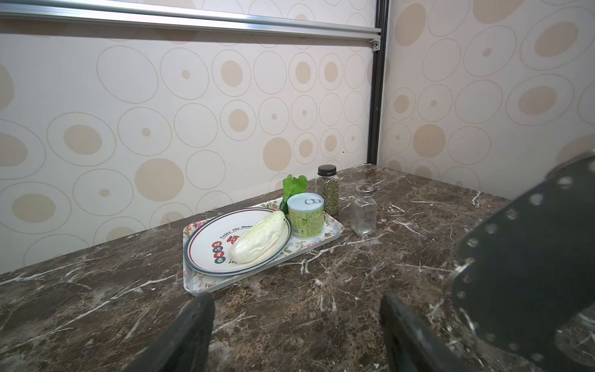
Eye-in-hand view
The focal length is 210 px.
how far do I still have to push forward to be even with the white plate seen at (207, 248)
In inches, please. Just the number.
9.6
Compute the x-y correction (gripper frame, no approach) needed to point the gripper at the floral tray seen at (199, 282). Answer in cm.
left: 14.4 / down: 17.8
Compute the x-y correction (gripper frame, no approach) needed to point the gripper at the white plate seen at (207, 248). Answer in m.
left: 0.161 / down: 0.188
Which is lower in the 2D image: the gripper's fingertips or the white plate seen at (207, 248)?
the gripper's fingertips
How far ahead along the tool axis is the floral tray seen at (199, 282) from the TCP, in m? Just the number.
0.164
